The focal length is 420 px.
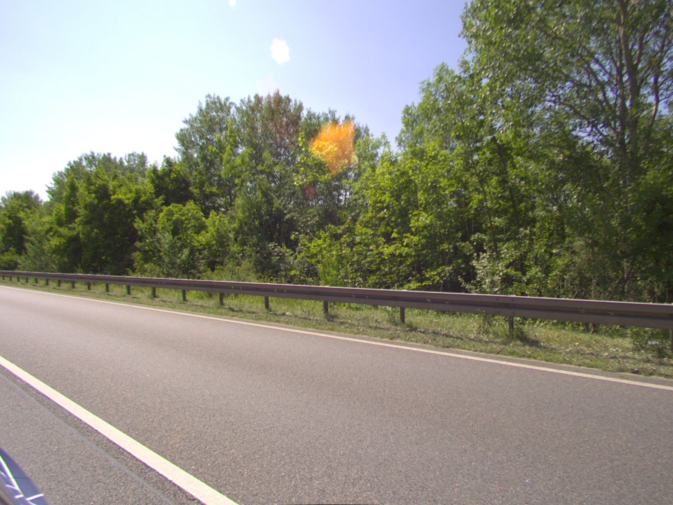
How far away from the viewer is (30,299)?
1601 centimetres

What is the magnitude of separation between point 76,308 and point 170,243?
764cm

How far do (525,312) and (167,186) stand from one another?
26.4 metres

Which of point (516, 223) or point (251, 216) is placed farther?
point (251, 216)

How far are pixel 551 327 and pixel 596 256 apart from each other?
2.24m

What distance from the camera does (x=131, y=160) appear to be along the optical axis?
51.5 metres

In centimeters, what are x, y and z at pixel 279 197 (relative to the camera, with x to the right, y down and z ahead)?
(-347, -331, 2574)

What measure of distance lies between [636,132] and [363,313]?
20.9 feet

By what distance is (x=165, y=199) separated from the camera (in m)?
28.0

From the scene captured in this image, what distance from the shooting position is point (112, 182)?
91.3 feet

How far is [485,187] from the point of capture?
16616 millimetres

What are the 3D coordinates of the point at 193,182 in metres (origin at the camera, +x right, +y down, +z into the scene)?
(-10.42, -4.99, 30.55)

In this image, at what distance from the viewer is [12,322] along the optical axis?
32.0 feet

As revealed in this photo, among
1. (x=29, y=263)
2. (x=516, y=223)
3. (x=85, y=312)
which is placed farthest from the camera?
(x=29, y=263)

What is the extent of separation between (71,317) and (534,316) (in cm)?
1065

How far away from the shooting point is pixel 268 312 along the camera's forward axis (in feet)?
33.1

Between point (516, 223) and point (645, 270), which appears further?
point (516, 223)

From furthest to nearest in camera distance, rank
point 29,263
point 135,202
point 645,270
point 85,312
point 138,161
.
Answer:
point 138,161
point 29,263
point 135,202
point 85,312
point 645,270

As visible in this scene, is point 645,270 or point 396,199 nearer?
point 645,270

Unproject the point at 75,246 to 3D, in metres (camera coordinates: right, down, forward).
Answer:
(-16.41, -0.34, 26.33)

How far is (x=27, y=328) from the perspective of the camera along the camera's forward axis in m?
8.95

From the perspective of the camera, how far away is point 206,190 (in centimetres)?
2929

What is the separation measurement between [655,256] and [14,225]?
49043mm
